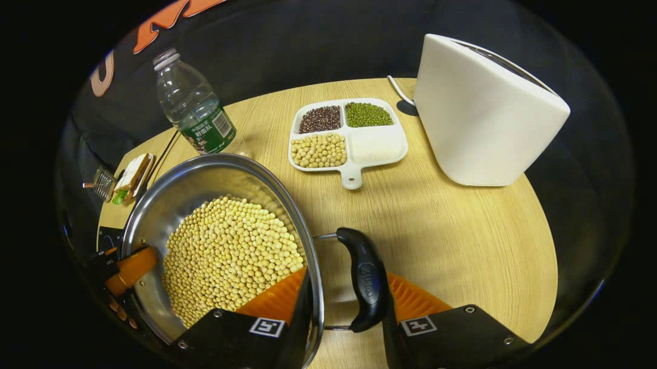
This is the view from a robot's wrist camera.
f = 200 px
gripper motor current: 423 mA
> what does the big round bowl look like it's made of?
shiny metal
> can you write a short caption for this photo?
a robot gripper reaches over a table with beans, a bottle and a kitchen appliance.
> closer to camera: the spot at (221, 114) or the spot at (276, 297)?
the spot at (276, 297)
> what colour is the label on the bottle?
the label on the bottle is mostly green.
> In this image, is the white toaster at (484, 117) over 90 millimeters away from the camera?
yes
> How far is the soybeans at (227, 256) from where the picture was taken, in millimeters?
173 millimeters
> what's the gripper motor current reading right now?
the gripper motor current is 423 mA.
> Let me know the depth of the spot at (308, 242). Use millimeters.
114 millimeters
